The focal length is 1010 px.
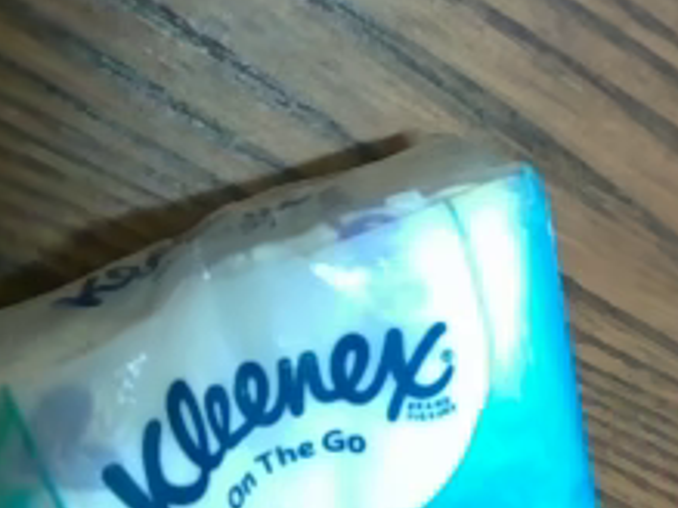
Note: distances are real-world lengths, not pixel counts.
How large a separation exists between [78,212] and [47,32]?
0.016 meters

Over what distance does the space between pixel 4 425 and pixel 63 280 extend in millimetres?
20

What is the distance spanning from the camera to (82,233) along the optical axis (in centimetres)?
9.3

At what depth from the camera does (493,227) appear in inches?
3.41

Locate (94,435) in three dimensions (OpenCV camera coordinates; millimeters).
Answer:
(-19, 14, 77)

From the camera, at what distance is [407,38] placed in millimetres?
101

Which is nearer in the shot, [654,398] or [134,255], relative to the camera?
[134,255]

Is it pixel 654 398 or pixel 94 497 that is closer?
pixel 94 497

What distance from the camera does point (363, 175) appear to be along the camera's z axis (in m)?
0.092

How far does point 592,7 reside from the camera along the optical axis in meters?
0.107

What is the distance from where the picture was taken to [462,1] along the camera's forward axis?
102 mm

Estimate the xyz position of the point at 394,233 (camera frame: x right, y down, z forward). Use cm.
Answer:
(0.4, -0.1, 8.3)

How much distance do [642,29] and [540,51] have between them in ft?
0.040

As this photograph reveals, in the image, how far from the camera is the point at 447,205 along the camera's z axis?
8.5cm

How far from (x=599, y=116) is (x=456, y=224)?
0.106ft

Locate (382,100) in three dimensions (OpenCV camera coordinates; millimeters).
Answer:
(4, -15, 101)

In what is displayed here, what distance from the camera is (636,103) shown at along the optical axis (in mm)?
111

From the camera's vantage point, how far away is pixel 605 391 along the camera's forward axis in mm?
116

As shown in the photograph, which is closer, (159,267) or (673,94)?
(159,267)

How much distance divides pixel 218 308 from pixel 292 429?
0.038ft
